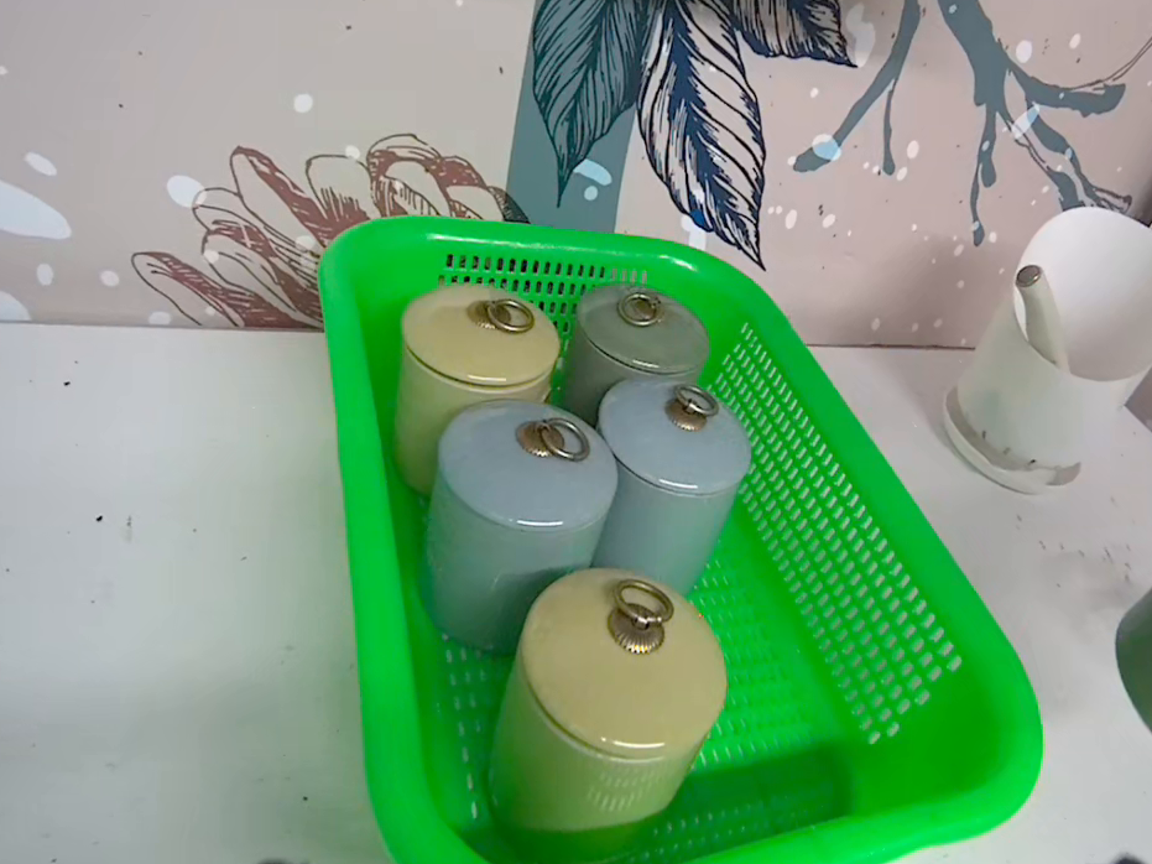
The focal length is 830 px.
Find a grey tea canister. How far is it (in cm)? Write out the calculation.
Pixel: (528, 470)
Edges: (496, 651), (538, 404)
Apparent size = sqrt((538 - 496)^2 + (651 - 404)^2) = 251 px
Actual size: about 10.9 cm
Distance = focal length * actual size / apparent size = 830 * 10.9 / 251 = 36.0 cm
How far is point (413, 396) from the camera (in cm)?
41.1
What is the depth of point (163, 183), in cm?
48.6
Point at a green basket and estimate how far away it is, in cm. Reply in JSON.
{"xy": [875, 749], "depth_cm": 40.1}
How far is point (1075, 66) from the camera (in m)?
0.72
